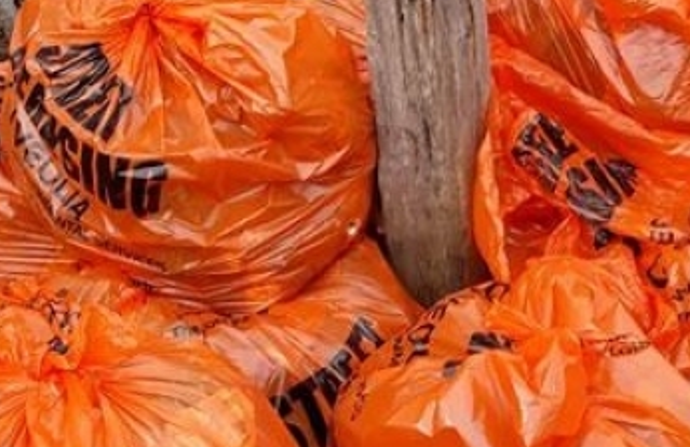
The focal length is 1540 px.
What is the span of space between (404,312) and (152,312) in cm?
45

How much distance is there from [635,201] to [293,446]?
89 centimetres

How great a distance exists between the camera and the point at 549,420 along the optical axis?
2154 millimetres

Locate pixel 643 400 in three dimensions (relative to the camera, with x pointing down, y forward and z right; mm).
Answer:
(257, 2272, 435)

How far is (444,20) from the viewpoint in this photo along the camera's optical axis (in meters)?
2.45

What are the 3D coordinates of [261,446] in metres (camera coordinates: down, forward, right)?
(0.30, 2.10, -0.11)

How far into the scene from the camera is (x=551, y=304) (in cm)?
248

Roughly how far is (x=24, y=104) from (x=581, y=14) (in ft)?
3.33

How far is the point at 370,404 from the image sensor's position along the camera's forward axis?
2317 millimetres

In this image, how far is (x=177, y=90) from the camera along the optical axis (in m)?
2.52

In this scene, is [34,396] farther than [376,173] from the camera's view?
No

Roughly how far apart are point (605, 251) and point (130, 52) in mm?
900

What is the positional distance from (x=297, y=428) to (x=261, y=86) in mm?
573

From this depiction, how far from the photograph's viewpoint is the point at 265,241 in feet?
8.54

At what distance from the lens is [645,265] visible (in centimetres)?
269

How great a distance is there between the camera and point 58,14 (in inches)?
104

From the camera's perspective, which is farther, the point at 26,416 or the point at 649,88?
the point at 649,88

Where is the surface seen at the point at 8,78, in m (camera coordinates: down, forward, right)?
(-0.26, 2.70, -0.60)

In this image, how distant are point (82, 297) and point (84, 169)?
256mm

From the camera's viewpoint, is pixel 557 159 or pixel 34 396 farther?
pixel 557 159

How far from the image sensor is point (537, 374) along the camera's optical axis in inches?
86.8
